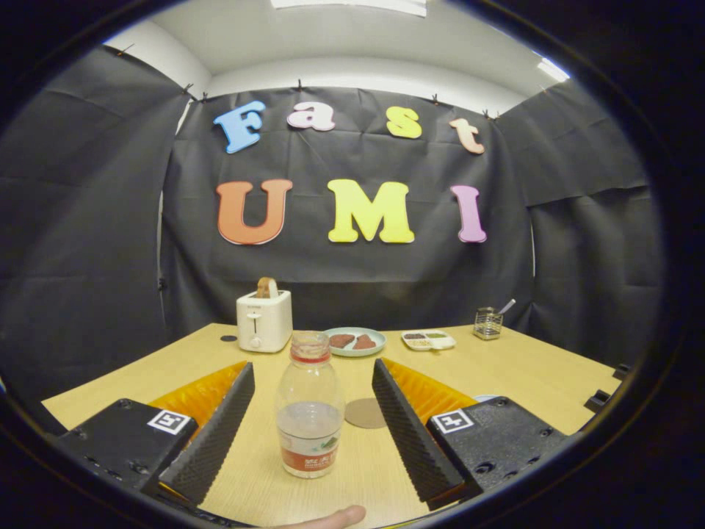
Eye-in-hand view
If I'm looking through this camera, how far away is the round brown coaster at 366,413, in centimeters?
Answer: Around 30.9 centimeters.
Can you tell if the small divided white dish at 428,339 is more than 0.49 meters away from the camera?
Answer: Yes.
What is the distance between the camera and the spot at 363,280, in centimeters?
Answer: Around 87.7 centimeters.
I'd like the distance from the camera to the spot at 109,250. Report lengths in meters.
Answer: Around 0.486 meters.
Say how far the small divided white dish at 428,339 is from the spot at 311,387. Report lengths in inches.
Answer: Around 23.8 inches.
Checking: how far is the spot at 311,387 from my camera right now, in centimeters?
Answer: Around 15.0 centimeters.
